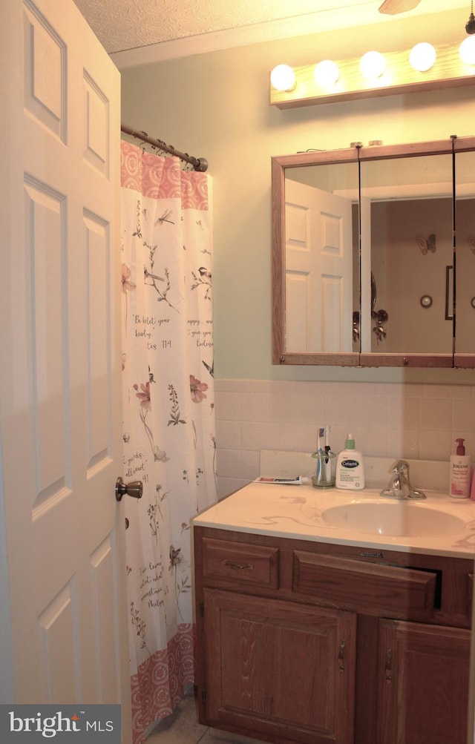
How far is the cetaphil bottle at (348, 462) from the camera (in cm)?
209.1
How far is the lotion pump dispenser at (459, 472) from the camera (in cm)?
198.2
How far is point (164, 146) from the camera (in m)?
2.133
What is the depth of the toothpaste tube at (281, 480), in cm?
219.7
